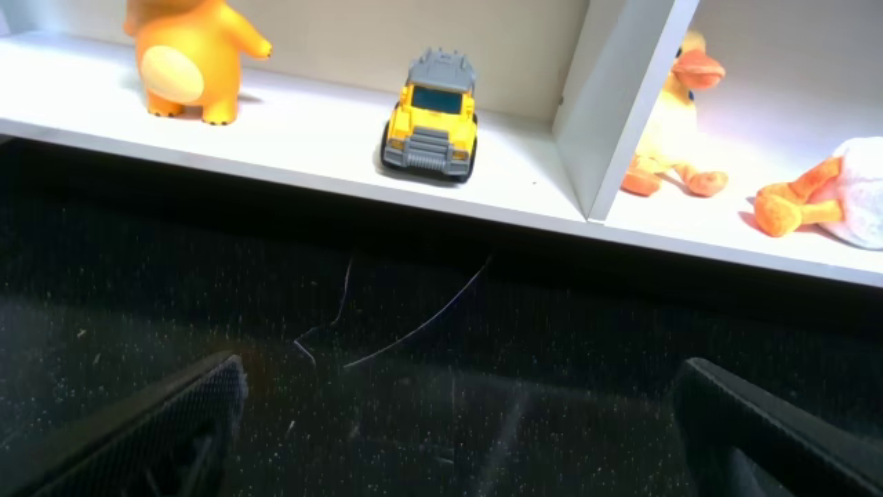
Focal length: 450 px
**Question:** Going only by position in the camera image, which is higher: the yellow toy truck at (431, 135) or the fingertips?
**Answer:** the yellow toy truck at (431, 135)

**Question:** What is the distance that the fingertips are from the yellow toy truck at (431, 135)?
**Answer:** 0.214 metres

